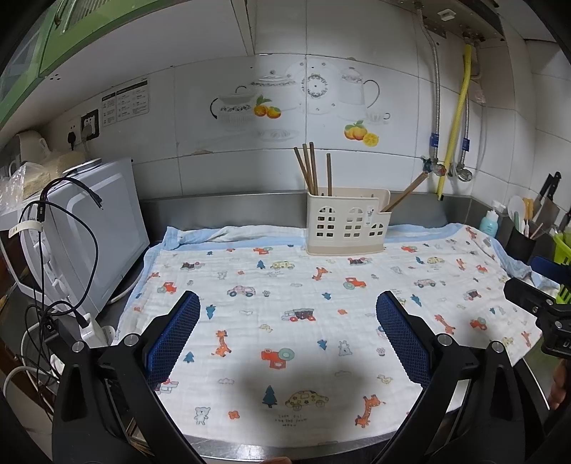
The surface at (308, 127) lies at roughly 497 mm from the camera.
The photo places the surface at (214, 353) at a depth of 267 mm.
The distance of the surface at (299, 265) from the surface at (287, 95) is about 397 mm.
The front-to-back separation from the surface at (179, 363) back to the surface at (287, 95) is 212 mm.
The scene depth at the surface at (111, 235) is 343 mm.
The surface at (129, 121) sits 424 mm from the camera.
The surface at (129, 121) and the surface at (214, 353) sit about 593 mm from each other.
In camera coordinates, the surface at (299, 265) has a depth of 466 mm.
